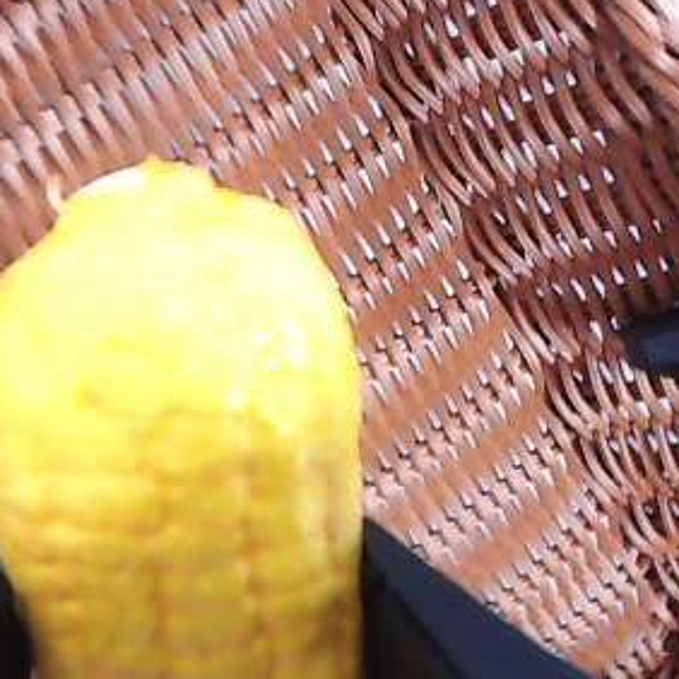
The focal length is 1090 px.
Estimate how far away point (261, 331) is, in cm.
11.4
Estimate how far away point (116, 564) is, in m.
0.118
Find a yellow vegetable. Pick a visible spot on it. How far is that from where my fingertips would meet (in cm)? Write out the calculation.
Where the fingertips would meet: at (190, 554), depth ~ 13.3 cm
Yellow vegetable: at (160, 381), depth ~ 11.1 cm
Forward = object depth - fingertip depth = 11.1 - 13.3 = -2.2 cm
Right of the fingertips ~ -0.3 cm
Down from the fingertips ~ -2.2 cm
Distance = sqrt(forward**2 + right**2 + down**2) = sqrt((-2.2)**2 + (-0.3)**2 + (-2.2)**2) = 3.1 cm
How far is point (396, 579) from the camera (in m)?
0.135
